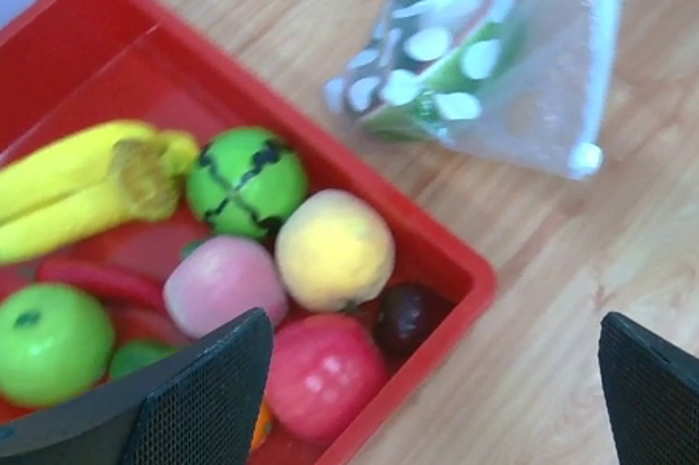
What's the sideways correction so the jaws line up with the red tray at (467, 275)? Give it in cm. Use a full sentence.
The lateral move that lines the hand up with the red tray at (467, 275) is 1.8 cm right.

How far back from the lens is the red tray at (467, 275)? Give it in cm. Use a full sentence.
Measured from the camera, the red tray at (467, 275) is 37.8 cm away.

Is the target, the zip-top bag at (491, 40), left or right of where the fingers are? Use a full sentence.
Compared with the jaws, the zip-top bag at (491, 40) is off to the right.

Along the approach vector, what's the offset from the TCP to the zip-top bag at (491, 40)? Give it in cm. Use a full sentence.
The zip-top bag at (491, 40) lies ahead of the gripper tips, along the gripper axis, by 27.1 cm.

